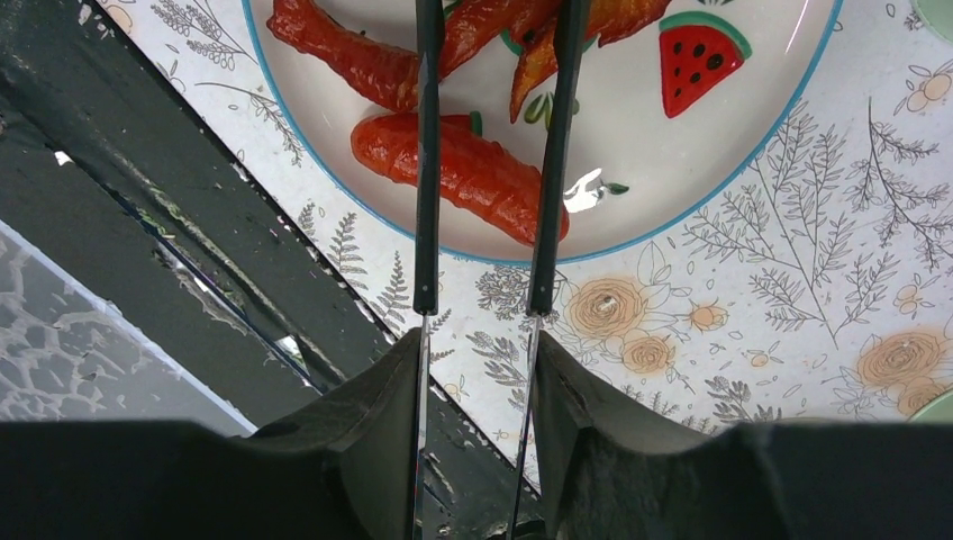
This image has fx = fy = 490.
Is the white plate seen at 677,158 on the left or right of the gripper as seen in the photo?
right
From the wrist camera view, how far is the glossy red sausage seen at 491,185 from the fingertips? A rough figure will do.
7 centimeters
Going 4 centimeters along the direction the fingers point: short of the white plate still?
yes
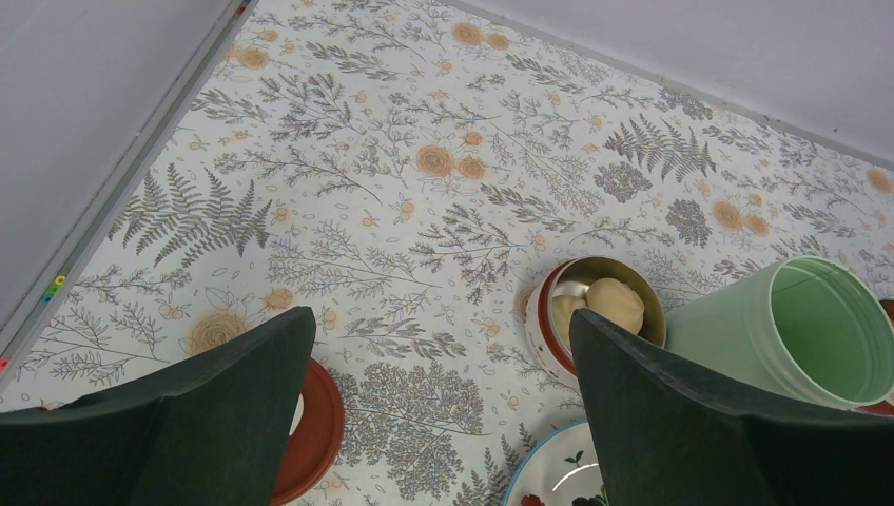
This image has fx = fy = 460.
Is the white plate seen at 557,474 on the left or right of the gripper as seen in the photo?
right
From the wrist camera view, how far is the cream-lidded bowl seen at 576,274 from the fingertips? A rough figure will do.
29 centimeters
Going 3 centimeters along the direction the fingers point: short of the white plate seen at 557,474 still?
no
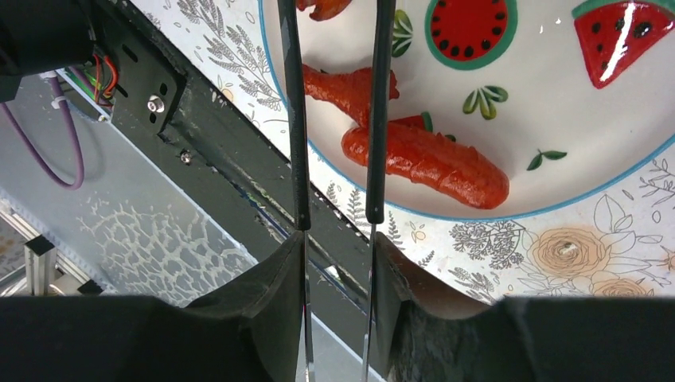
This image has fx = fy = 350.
Is the white plate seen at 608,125 on the left or right of the gripper as seen in the photo?
right
From the wrist camera view, how far is the glossy red sausage seen at 443,165 from the fingertips? A rough figure will do.
7 centimeters
Going 3 centimeters along the direction the fingers point: short of the white plate still?
yes
